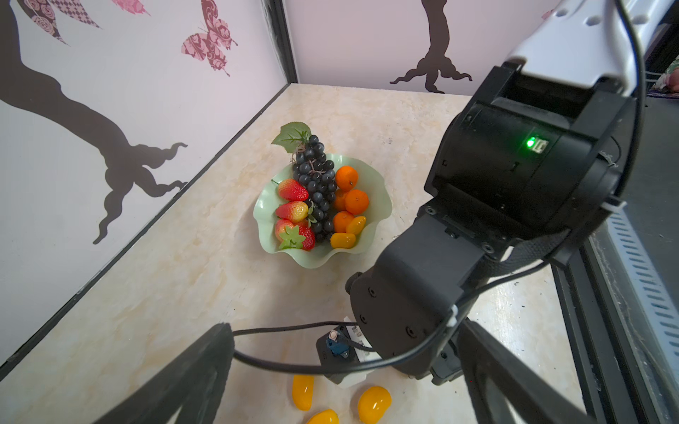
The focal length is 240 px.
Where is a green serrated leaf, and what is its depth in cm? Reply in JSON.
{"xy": [293, 136], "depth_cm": 45.1}
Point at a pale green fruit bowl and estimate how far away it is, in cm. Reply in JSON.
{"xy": [371, 181], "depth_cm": 43.1}
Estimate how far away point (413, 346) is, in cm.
12.5
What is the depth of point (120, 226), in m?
0.463
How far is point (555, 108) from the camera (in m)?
0.136
